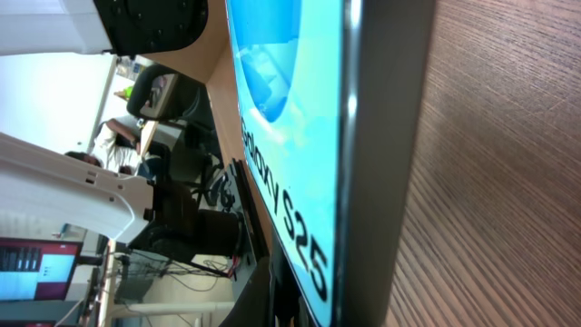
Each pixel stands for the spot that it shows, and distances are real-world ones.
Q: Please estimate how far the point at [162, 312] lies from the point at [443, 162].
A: Around 147.5 centimeters.
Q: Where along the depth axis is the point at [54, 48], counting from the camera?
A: Looks like 18.2 centimeters.
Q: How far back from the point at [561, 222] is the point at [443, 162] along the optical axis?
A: I'd say 6.4 centimeters.
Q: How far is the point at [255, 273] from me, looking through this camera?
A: 7.9 centimeters from the camera.
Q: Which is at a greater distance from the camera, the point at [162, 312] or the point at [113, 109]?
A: That's the point at [113, 109].
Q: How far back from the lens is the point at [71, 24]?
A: 17.3 centimeters from the camera.
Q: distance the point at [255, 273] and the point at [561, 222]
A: 19.2 centimeters
